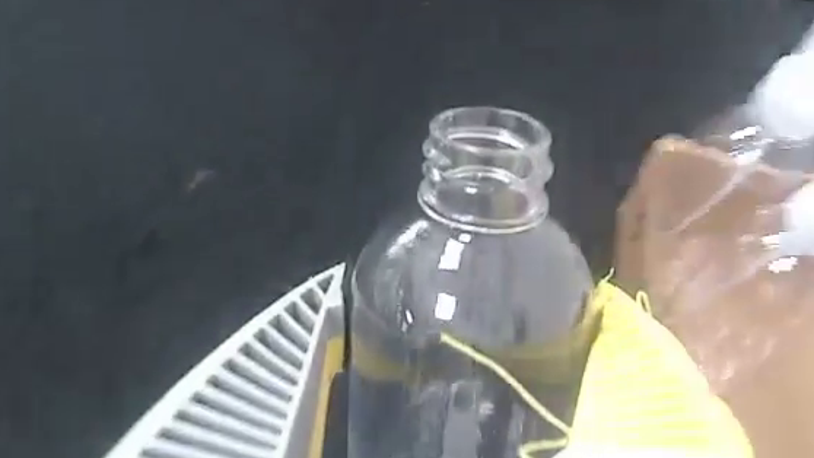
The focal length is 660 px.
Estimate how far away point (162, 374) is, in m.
0.257
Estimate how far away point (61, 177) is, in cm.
30.7
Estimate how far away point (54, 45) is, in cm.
35.9
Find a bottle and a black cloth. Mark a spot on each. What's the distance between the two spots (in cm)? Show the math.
Bottle: at (476, 269), depth ~ 10.3 cm
Black cloth: at (207, 108), depth ~ 33.8 cm
Offset across the image ~ 13.1 cm
Depth offset = 33.8 - 10.3 = 23.5 cm
Straight-line distance = sqrt(offset across the image**2 + depth offset**2) = sqrt(13.1**2 + 23.5**2) = 26.9 cm
